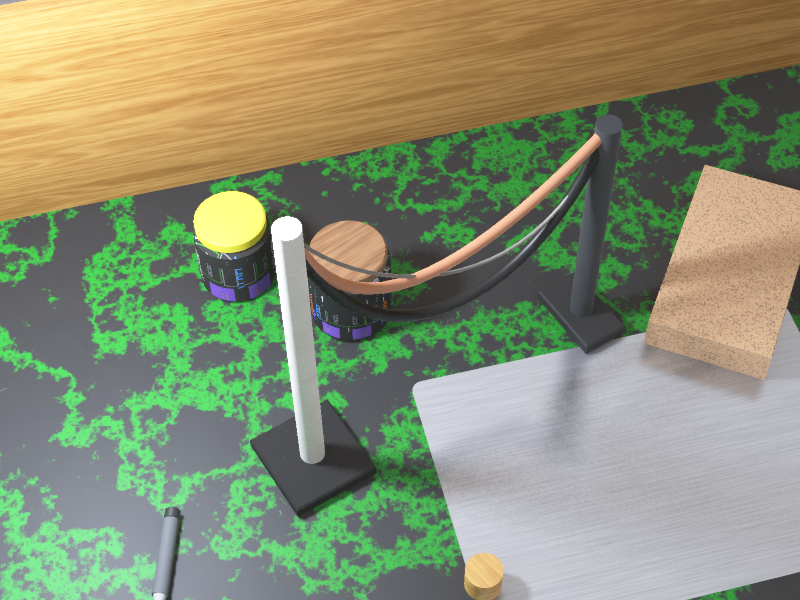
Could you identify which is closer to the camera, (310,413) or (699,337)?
(310,413)

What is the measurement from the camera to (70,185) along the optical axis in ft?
5.50

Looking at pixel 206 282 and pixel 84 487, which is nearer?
pixel 84 487

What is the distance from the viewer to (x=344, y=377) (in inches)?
61.41

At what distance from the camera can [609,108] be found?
1.79 m

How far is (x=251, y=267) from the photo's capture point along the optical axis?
5.169 feet

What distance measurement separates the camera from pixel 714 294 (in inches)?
61.69

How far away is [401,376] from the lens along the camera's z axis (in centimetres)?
156.0

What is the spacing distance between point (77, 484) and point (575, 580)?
51.2cm

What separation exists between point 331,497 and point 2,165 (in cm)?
53.6

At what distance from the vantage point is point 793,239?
161.1 cm

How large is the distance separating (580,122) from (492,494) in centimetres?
53.0

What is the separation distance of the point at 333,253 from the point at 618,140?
1.089 feet

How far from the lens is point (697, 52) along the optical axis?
5.802 ft

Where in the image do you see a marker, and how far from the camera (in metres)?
(166, 553), 1.421 metres

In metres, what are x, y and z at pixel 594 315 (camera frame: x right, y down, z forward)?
(0.212, 0.017, 1.587)

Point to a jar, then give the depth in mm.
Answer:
[234,246], 1543 mm

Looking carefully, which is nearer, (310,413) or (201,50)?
(310,413)

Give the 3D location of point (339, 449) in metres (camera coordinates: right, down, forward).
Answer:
(-0.062, 0.153, 1.489)
